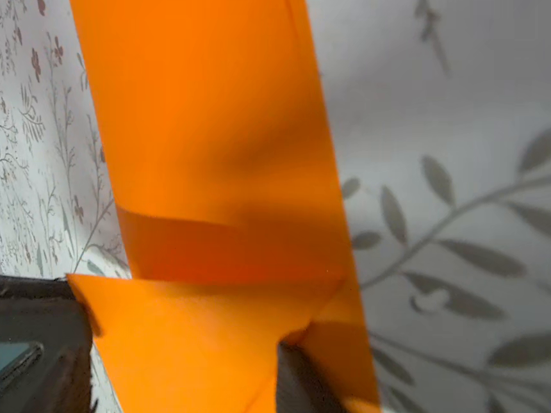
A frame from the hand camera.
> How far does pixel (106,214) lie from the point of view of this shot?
17.6 centimeters
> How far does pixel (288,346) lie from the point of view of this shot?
10.0 centimeters
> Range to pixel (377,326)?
8.6 centimeters
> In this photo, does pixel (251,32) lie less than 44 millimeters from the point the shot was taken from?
No
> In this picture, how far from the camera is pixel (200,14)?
9.2 centimeters
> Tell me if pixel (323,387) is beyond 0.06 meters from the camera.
Yes
